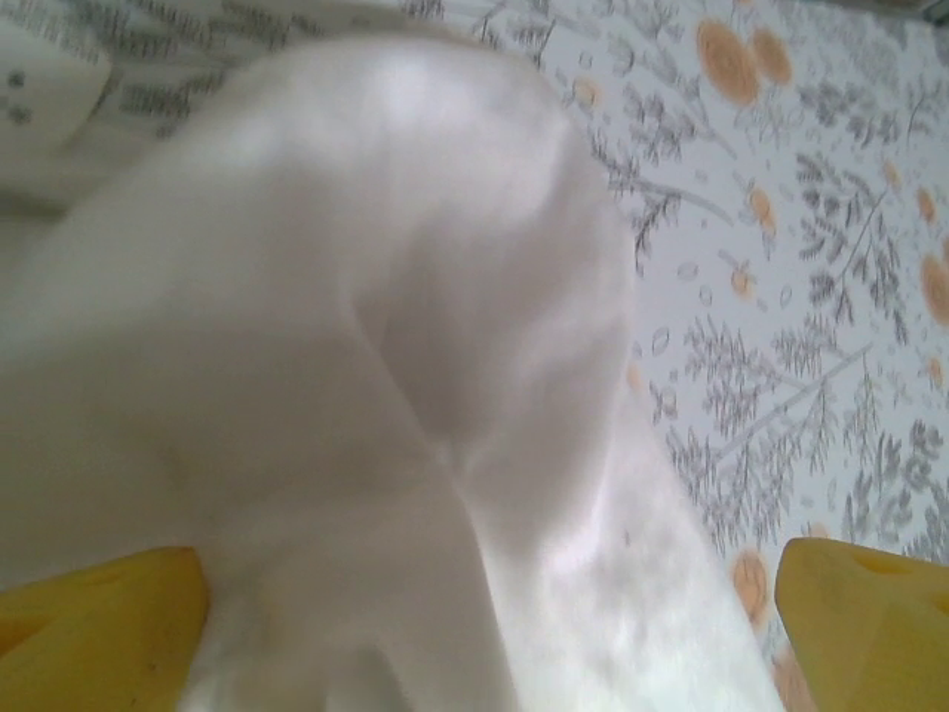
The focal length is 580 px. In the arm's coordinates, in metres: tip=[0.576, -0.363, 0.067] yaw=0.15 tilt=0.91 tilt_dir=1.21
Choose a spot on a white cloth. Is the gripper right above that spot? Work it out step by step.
White cloth: at (315, 352)
Spot straight below the gripper: (397, 562)
Error right in the picture ≈ -0.026 m
Error up in the picture ≈ 0.038 m
Picture right, in the arm's axes = (cos(yaw), sin(yaw)) = (cos(0.15), sin(0.15)) = (0.989, 0.149)
Picture up, in the arm's axes = (-sin(yaw), cos(yaw)) = (-0.149, 0.989)
Move = error right × picture right + error up × picture up = -0.026 × (0.989, 0.149) + 0.038 × (-0.149, 0.989) = (-0.031, 0.034) m
Goal = tip + move = (0.576, -0.363) + (-0.031, 0.034) = (0.545, -0.329) m
Distance to move = √((-0.031)² + 0.034²) = 0.046 m
Lined up (within 0.02 m)? 0.046 ≥ 0.02, so no
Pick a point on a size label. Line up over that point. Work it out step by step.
Size label: at (54, 66)
Spot straight below the gripper: (397, 562)
Error right in the picture ≈ -0.077 m
Error up in the picture ≈ 0.094 m
Picture right, in the arm's axes = (cos(yaw), sin(yaw)) = (cos(0.15), sin(0.15)) = (0.989, 0.149)
Picture up, in the arm's axes = (-sin(yaw), cos(yaw)) = (-0.149, 0.989)
Move = error right × picture right + error up × picture up = -0.077 × (0.989, 0.149) + 0.094 × (-0.149, 0.989) = (-0.090, 0.081) m
Goal = tip + move = (0.576, -0.363) + (-0.090, 0.081) = (0.486, -0.282) m
Distance to move = √((-0.090)² + 0.081²) = 0.121 m
Lined up to begin with (within 0.02 m)? 0.121 ≥ 0.02, so no
